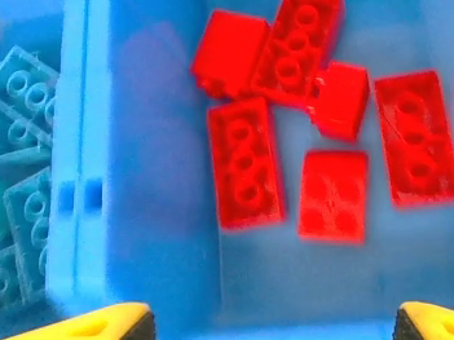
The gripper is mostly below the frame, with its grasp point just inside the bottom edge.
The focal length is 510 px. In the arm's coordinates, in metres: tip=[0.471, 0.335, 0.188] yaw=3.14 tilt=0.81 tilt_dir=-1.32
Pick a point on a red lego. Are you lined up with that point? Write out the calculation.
Red lego: at (424, 175)
Where the gripper would land if lowered straight down: (361, 310)
Offset right in the image ≈ 0.035 m
Offset up in the image ≈ 0.061 m
Image right, in the arm's axes = (cos(yaw), sin(yaw)) = (cos(3.14), sin(3.14)) = (-1.000, 0.002)
Image up, in the arm's axes = (-sin(yaw), cos(yaw)) = (-0.002, -1.000)
Move = offset right × image right + offset up × image up = 0.035 × (-1.000, 0.002) + 0.061 × (-0.002, -1.000) = (-0.035, -0.061) m
New position = tip + move = (0.471, 0.335) + (-0.035, -0.061) = (0.436, 0.274) m
Distance to move = √((-0.035)² + (-0.061)²) = 0.070 m
Lined up (within 0.02 m)? 0.070 ≥ 0.02, so no
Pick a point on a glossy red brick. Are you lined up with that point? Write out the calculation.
Glossy red brick: at (335, 175)
Where the gripper would land if lowered straight down: (361, 310)
Offset right in the image ≈ -0.007 m
Offset up in the image ≈ 0.064 m
Image right, in the arm's axes = (cos(yaw), sin(yaw)) = (cos(3.14), sin(3.14)) = (-1.000, 0.002)
Image up, in the arm's axes = (-sin(yaw), cos(yaw)) = (-0.002, -1.000)
Move = offset right × image right + offset up × image up = -0.007 × (-1.000, 0.002) + 0.064 × (-0.002, -1.000) = (0.007, -0.064) m
New position = tip + move = (0.471, 0.335) + (0.007, -0.064) = (0.478, 0.271) m
Distance to move = √(0.007² + (-0.064)²) = 0.064 m
Lined up (within 0.02 m)? 0.064 ≥ 0.02, so no
